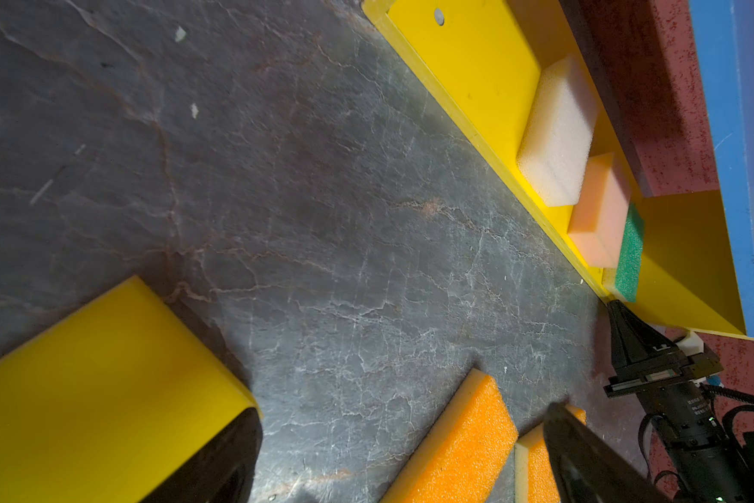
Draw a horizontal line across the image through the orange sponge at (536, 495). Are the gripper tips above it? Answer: Yes.
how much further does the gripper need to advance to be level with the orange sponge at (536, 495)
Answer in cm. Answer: Around 8.7 cm forward.
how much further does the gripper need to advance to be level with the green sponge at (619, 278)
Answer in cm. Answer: Around 25.6 cm forward.
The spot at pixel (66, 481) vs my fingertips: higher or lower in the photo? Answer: The spot at pixel (66, 481) is lower in the photo.
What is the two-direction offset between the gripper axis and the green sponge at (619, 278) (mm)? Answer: To line the gripper up with the green sponge at (619, 278) in its own frame, it should move 282 mm to the right and 103 mm down.
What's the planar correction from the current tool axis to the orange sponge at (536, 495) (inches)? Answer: The alignment correction needed for the orange sponge at (536, 495) in the tool frame is 5.0 in to the right and 8.8 in down.
